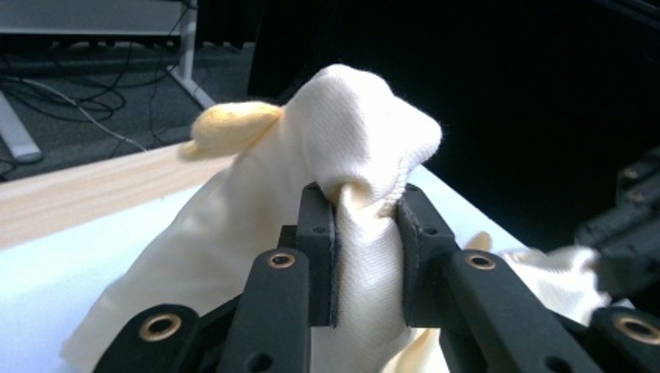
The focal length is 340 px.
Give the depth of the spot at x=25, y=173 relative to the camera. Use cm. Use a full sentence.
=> Measured from the camera, the spot at x=25, y=173 is 107.5 centimetres away.
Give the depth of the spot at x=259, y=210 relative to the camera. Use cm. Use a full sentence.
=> Measured from the camera, the spot at x=259, y=210 is 16.1 centimetres away.
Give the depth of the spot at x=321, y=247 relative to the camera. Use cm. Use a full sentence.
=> Measured from the camera, the spot at x=321, y=247 is 8.1 centimetres away.
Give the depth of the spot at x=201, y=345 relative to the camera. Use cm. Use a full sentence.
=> Measured from the camera, the spot at x=201, y=345 is 6.0 centimetres away.
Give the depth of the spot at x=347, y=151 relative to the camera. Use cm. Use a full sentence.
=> Measured from the camera, the spot at x=347, y=151 is 9.0 centimetres away.
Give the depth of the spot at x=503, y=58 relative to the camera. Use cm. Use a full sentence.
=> Measured from the camera, the spot at x=503, y=58 is 88.7 centimetres away.
